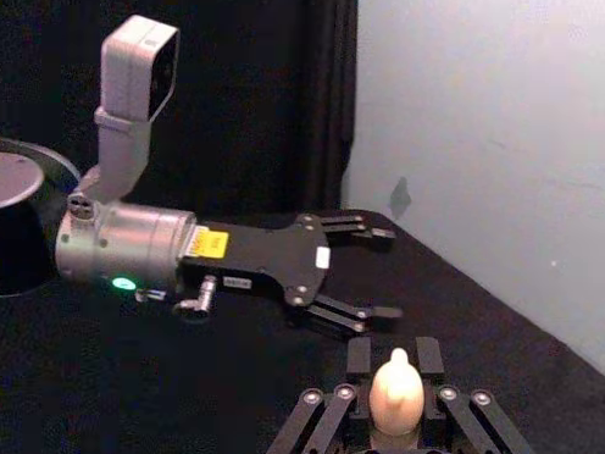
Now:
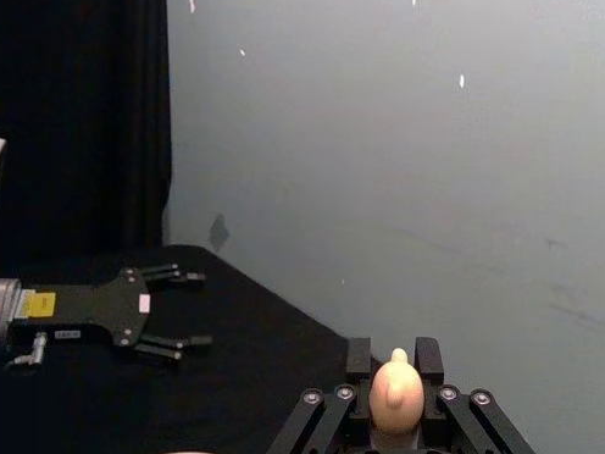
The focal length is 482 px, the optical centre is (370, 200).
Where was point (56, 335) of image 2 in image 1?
[225, 281]
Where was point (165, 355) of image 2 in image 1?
[344, 325]
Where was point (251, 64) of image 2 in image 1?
[450, 1]
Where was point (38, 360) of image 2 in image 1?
[204, 307]
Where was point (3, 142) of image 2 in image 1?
[173, 29]
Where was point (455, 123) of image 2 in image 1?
out of view
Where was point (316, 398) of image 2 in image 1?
on the gripper
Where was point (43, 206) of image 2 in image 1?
[236, 163]
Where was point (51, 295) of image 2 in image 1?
[224, 235]
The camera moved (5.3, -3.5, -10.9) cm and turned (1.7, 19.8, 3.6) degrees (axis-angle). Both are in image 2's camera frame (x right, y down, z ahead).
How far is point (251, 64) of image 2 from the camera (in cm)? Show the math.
In image 1: (450, 1)
Lens distortion: small
Without the rotation = (450, 1) rotated by (-1.7, -19.8, -3.6) degrees = (270, 17)
Parallax in y = 17 − 64 = -47 px
Pixels from centre = 17 − 200 = -183 px
Depth = (focal length × move down − pixels from centre × move ahead) ÷ parallax = (482 × (-3.5) − (-183) × (-10.9)) ÷ (-47) = (-1687 − 1994.7) ÷ (-47) = -3681.7 ÷ (-47) = 78.3 cm
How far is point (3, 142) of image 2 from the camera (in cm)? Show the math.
In image 1: (173, 29)
Lens distortion: small
Without the rotation = (173, 29) rotated by (-1.7, -19.8, -3.6) degrees = (-74, 26)
Parallax in y = 26 − 142 = -116 px
Pixels from centre = 26 − 200 = -174 px
Depth = (focal length × move down − pixels from centre × move ahead) ÷ parallax = (482 × (-3.5) − (-174) × (-10.9)) ÷ (-116) = (-1687 − 1896.6) ÷ (-116) = -3583.6 ÷ (-116) = 30.9 cm
